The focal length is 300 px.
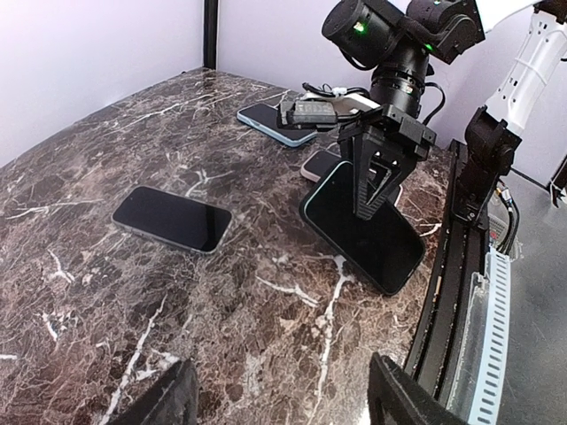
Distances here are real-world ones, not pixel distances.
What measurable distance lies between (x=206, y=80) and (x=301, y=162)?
413 mm

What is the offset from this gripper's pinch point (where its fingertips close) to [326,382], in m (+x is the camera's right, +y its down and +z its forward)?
(0.043, 0.098, 0.150)

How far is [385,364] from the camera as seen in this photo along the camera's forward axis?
0.081 metres

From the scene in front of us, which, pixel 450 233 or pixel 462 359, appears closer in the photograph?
pixel 462 359

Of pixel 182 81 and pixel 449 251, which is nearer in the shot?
pixel 449 251

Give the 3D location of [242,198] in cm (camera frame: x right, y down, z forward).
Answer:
(-4.5, -2.0, 40.5)

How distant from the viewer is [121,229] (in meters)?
0.345

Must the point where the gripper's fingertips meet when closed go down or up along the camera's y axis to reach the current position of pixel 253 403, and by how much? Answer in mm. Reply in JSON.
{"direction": "down", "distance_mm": 107}

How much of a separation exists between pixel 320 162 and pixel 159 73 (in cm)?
54.4

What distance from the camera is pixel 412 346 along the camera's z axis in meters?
0.271

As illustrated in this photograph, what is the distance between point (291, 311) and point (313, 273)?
0.055 metres

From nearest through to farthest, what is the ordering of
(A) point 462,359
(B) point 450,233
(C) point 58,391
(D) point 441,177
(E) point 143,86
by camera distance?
(C) point 58,391
(A) point 462,359
(B) point 450,233
(D) point 441,177
(E) point 143,86

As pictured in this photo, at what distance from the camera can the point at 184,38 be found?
727mm

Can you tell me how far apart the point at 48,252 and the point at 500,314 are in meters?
0.572

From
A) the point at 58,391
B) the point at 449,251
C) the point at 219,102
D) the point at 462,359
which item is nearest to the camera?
the point at 58,391

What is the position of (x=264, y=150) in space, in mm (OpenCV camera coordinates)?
(-19, -105, 494)

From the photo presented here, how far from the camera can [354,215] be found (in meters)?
0.298

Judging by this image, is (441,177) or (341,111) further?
(441,177)

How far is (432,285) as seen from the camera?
1.074 feet

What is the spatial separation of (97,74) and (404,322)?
28.98 inches

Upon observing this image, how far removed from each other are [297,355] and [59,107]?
646 mm

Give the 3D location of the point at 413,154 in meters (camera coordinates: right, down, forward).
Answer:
(0.129, -0.056, 0.265)

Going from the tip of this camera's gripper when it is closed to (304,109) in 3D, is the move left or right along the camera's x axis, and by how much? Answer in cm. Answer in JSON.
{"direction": "right", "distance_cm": 2.3}

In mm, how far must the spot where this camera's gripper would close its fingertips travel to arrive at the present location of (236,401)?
173

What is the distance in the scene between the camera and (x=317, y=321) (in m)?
0.287

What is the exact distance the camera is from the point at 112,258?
0.313 m

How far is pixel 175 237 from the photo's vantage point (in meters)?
0.333
